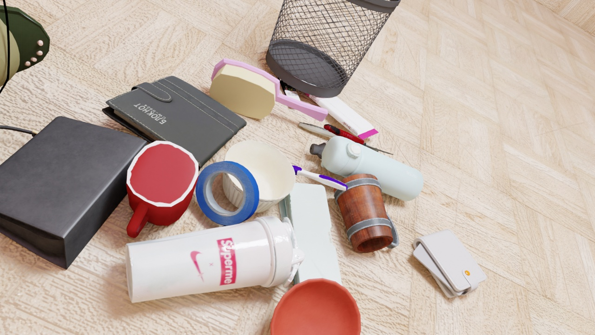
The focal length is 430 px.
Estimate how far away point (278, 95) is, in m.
0.77
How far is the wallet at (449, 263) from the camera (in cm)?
74.6
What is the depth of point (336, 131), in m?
0.82
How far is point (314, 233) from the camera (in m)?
0.62
